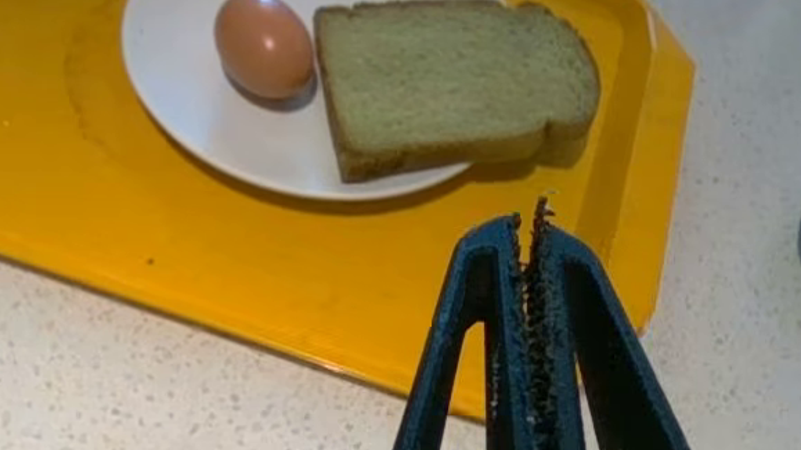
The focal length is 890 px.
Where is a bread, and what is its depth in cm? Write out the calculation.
Position in the image: (459, 76)
Edge pixels: (325, 96), (592, 59)
Span in pixels = sqrt((592 - 325)^2 + (96 - 59)^2) = 270 px
Real span: about 13.4 cm
Distance = focal length * real span / span in pixels = 890 * 13.4 / 270 = 44.2 cm
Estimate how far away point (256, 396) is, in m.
0.37
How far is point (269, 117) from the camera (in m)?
0.43
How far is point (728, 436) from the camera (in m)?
0.40
